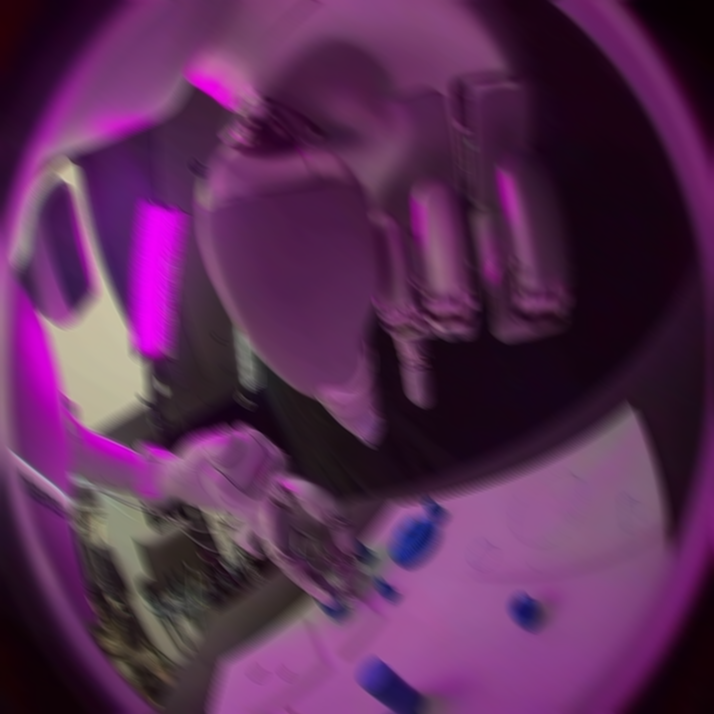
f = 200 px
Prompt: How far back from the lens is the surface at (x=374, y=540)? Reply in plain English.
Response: From the lens, the surface at (x=374, y=540) is about 29.0 cm away.

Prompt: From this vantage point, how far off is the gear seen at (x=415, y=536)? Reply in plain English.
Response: From the lens, the gear seen at (x=415, y=536) is about 19.6 cm away.

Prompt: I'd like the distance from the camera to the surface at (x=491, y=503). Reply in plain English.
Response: From the lens, the surface at (x=491, y=503) is about 16.7 cm away.

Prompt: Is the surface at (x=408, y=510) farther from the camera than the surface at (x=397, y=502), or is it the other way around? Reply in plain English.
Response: Comparing how far the surface at (x=408, y=510) and the surface at (x=397, y=502) are from the camera, the farther is the surface at (x=397, y=502).

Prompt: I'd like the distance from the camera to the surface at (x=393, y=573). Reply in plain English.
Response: From where the picture was taken, the surface at (x=393, y=573) is about 18.6 cm away.

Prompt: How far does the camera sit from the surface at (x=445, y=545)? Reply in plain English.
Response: Judging by eye, the surface at (x=445, y=545) is 16.9 cm from the camera.

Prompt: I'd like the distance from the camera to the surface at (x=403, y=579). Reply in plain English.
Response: From the lens, the surface at (x=403, y=579) is about 16.5 cm away.

